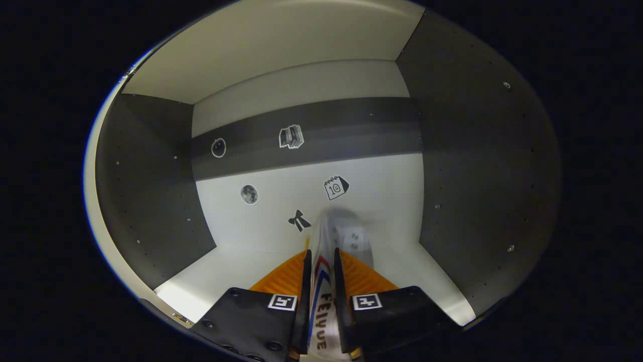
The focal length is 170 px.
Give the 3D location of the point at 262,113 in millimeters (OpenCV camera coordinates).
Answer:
(-112, -152, 258)

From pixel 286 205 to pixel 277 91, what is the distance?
248 millimetres

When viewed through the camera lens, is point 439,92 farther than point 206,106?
No

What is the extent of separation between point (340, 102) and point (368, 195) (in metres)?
0.191

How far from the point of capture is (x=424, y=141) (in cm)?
22.6

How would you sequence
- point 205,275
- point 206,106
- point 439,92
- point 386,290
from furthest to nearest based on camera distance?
point 206,106 > point 205,275 > point 439,92 > point 386,290

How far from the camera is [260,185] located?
0.923 feet

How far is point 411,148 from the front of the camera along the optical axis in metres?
0.244

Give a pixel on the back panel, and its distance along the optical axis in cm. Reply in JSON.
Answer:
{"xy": [371, 201], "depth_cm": 26.8}

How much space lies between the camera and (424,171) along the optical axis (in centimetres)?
24.7

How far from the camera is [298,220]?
0.286 m

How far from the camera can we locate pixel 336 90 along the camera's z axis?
23.9 cm

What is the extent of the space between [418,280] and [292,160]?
30.6cm

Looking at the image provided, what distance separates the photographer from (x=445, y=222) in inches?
7.26

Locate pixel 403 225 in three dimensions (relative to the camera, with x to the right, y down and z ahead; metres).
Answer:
(0.157, 0.090, 0.271)

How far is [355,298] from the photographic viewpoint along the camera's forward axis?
65 millimetres

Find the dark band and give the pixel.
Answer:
[292,137]

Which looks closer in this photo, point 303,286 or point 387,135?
point 303,286

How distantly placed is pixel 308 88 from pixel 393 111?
0.522ft
